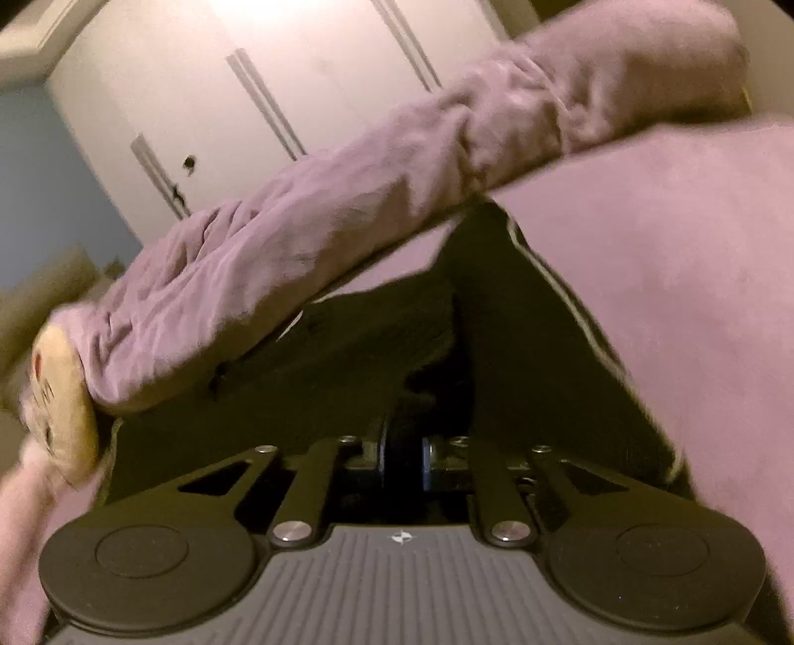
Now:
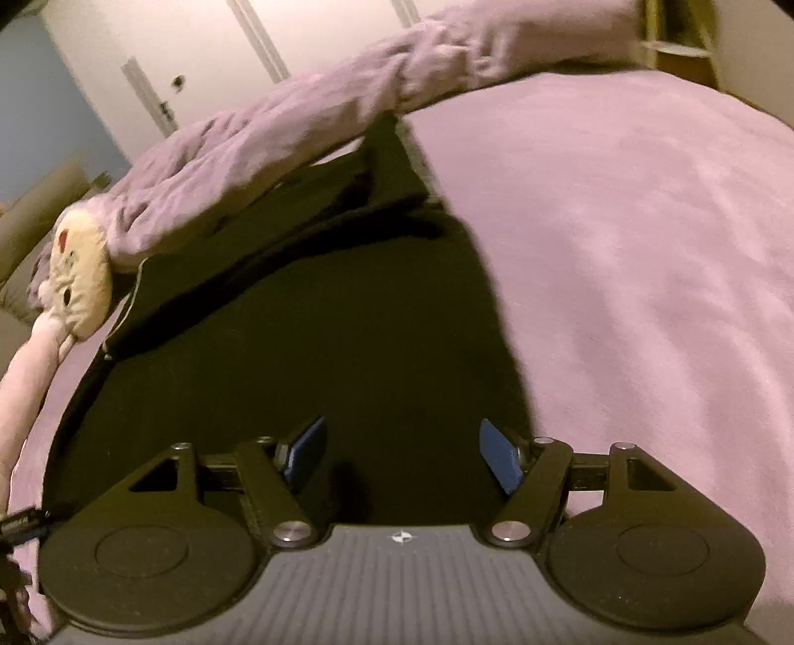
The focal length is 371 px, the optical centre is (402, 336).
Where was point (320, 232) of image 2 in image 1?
hidden
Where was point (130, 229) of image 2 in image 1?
[108, 366]
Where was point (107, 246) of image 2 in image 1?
[85, 382]
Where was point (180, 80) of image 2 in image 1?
[191, 160]
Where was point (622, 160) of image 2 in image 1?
out of view
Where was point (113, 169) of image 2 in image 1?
[125, 257]
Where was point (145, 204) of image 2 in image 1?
[127, 329]
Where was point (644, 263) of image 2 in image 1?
out of view
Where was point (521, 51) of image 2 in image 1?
[625, 95]
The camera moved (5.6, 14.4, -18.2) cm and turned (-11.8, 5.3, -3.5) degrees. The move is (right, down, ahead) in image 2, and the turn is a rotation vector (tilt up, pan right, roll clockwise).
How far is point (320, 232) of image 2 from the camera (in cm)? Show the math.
Same point in image 1: hidden, so can't triangulate
Estimated depth ≈ 31.3 cm
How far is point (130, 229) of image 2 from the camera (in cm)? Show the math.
Same point in image 1: (108, 366)
Lens distortion: too large to triangulate
Estimated depth ≈ 56.3 cm
